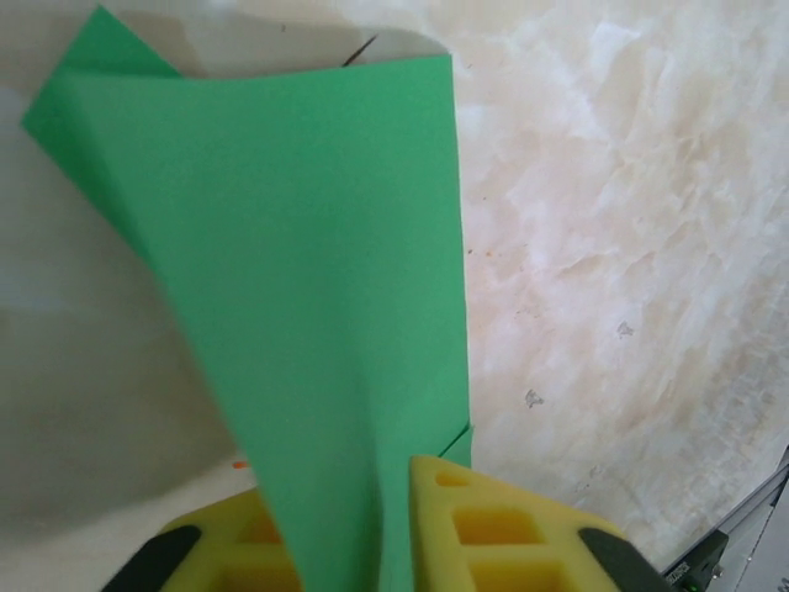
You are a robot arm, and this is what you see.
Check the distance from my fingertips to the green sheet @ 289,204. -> 2.2 inches
